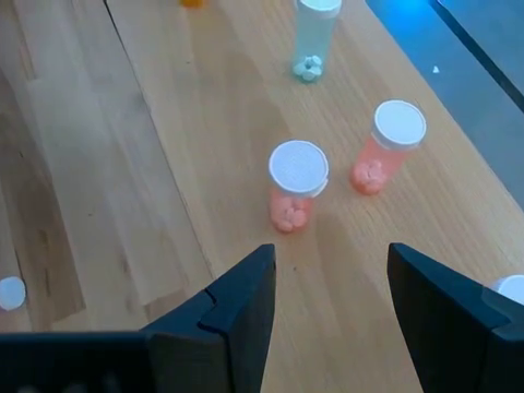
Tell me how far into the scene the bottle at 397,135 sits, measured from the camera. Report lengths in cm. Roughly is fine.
Roughly 17cm.
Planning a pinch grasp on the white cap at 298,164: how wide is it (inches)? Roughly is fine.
Roughly 1in.
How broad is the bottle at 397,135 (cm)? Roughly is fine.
2cm
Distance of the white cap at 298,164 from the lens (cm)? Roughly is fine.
Roughly 16cm from the viewpoint.
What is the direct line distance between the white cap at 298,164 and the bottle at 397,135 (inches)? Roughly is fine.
About 2in apart.
